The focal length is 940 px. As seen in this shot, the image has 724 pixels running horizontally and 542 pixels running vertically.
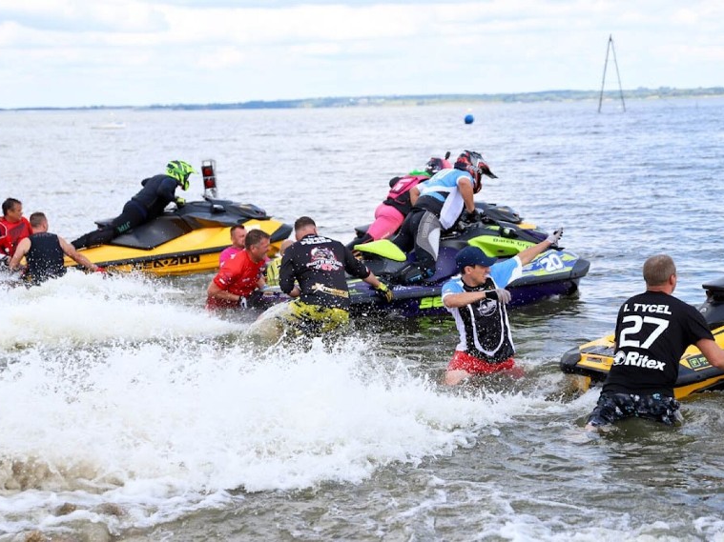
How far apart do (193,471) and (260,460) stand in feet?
1.58

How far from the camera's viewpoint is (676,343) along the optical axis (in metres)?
6.59

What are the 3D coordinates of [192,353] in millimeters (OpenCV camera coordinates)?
(-1827, 893, 10119)

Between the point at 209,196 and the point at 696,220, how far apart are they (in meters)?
10.6

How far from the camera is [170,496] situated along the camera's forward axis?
20.0ft

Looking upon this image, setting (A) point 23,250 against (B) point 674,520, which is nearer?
(B) point 674,520

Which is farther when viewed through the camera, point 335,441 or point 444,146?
point 444,146

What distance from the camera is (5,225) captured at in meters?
14.7

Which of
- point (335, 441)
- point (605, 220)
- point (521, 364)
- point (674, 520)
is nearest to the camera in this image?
point (674, 520)

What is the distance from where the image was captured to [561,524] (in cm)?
570

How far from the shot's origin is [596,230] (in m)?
19.7

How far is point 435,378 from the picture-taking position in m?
9.22

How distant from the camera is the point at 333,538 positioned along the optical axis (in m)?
5.59

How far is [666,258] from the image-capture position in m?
6.62

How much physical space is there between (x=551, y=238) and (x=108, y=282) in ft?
24.0

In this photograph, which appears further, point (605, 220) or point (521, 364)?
point (605, 220)

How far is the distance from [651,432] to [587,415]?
0.71 meters

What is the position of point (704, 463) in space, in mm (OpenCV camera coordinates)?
(2410, 1356, 6678)

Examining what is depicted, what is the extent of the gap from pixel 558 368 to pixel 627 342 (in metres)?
2.70

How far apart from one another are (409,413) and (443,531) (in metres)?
1.86

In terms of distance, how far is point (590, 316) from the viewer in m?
11.9

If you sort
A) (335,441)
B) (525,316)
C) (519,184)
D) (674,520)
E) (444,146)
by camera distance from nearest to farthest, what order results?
(674,520) < (335,441) < (525,316) < (519,184) < (444,146)

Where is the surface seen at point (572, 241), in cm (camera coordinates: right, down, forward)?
(407, -57, 1829)
